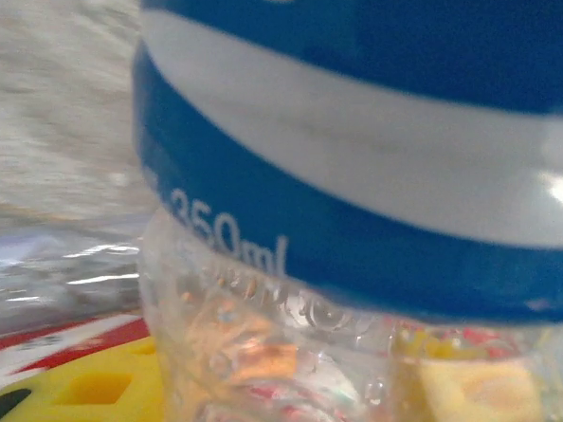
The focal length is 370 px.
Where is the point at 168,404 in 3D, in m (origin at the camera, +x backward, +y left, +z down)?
(-0.061, 0.019, 0.032)

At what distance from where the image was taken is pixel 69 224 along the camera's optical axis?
24.2 centimetres

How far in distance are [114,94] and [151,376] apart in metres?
0.260

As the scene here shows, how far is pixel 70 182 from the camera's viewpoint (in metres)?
0.248

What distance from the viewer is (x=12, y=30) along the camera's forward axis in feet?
0.829

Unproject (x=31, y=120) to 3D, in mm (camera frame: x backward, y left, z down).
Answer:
(-245, 166, -60)

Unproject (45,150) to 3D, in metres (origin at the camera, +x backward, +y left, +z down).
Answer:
(-0.245, 0.157, -0.040)

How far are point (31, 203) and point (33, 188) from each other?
0.010 metres

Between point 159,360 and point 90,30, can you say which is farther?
point 90,30

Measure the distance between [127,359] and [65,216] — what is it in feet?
0.667

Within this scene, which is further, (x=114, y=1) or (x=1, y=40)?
(x=114, y=1)

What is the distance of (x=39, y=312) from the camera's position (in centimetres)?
22.2

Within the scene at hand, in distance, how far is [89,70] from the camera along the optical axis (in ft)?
0.894

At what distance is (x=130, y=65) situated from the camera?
0.950ft

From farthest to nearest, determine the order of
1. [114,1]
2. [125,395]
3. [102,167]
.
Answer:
[114,1]
[102,167]
[125,395]

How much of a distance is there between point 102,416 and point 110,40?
11.86 inches

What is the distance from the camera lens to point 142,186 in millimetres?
271

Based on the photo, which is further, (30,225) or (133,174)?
(133,174)

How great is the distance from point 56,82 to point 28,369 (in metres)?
0.193

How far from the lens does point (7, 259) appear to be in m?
0.220

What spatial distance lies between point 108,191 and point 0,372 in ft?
0.429

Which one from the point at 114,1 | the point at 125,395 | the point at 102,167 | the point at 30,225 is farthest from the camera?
the point at 114,1

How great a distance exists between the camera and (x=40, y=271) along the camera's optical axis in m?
0.227
